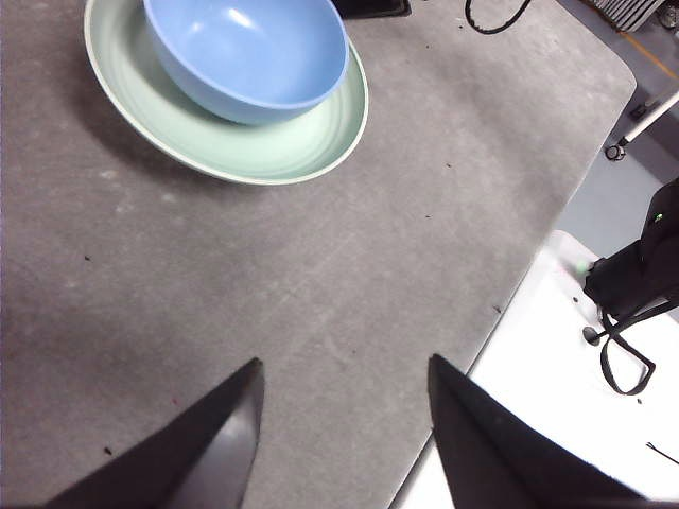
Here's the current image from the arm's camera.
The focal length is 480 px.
| farther from viewpoint the blue bowl @ (246,51) vs the point at (389,144) | point at (389,144) |
| the point at (289,480) distance from lens (mm) | 299 |
| d(the point at (292,20), the point at (389,220)) (mm) | 187 |
